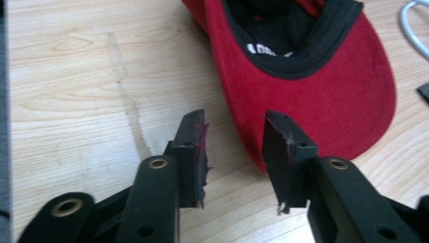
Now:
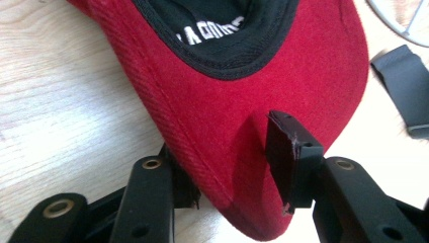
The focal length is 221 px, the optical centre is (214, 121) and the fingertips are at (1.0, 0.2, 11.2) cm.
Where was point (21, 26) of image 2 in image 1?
[167, 44]
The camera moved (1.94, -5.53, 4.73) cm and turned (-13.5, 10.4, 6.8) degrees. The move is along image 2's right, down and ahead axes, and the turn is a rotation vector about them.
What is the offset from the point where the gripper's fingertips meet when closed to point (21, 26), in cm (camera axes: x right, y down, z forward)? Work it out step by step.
Same point in image 1: (167, 44)
Lens distortion: small
Corrected for the turn = (167, 44) rotated by (13.5, -10.4, -6.8) degrees = (100, -18)
Shift in x = 100 - 21 = 79 px
Pixels from centre = 100 - 214 = -114 px
Depth = (focal length * move right - pixels from centre * move ahead) / shift = (221 * 1.94 - (-114) * 4.73) / 79 = (428.74 - (-539.22)) / 79 = 967.96 / 79 = 12.3 cm
Right of the camera ≈ -10.9 cm
Down from the camera ≈ -5.3 cm
Offset = (right, down, depth) - fingertips = (-10.9, -5.3, 12.3) - (1.0, 0.2, 11.2) = (-11.9, -5.5, 1.1) cm
Between the fingers? no
